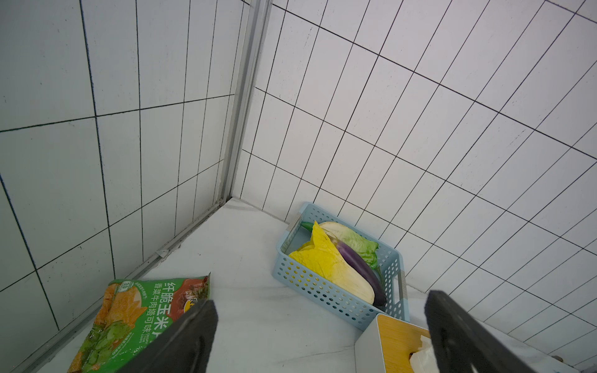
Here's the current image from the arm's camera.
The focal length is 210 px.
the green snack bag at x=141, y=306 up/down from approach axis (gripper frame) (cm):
19.5 down
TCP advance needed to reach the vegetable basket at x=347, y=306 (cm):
21.4
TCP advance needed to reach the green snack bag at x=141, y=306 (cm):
13.7
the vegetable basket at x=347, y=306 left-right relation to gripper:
right
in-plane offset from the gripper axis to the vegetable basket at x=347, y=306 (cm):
7.7 right, 30.3 down
